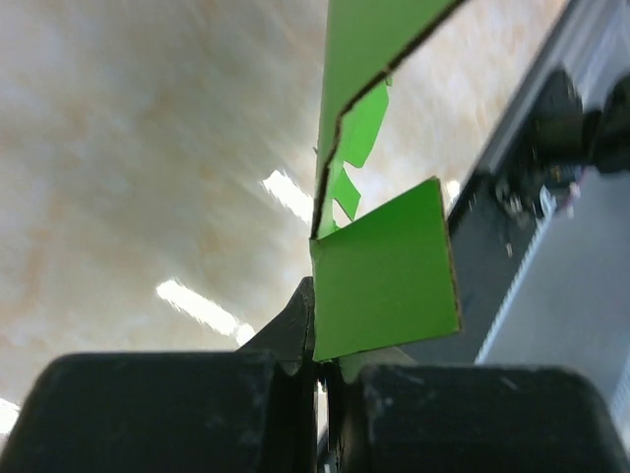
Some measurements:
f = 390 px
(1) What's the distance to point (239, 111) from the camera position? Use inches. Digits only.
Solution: 10.7
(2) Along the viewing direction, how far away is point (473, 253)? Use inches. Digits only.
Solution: 16.0
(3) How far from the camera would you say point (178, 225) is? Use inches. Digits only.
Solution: 10.1
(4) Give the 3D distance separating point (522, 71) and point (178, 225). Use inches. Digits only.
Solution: 16.3
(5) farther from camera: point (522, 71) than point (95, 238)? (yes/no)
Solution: Yes
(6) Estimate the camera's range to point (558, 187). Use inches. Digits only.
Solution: 18.3
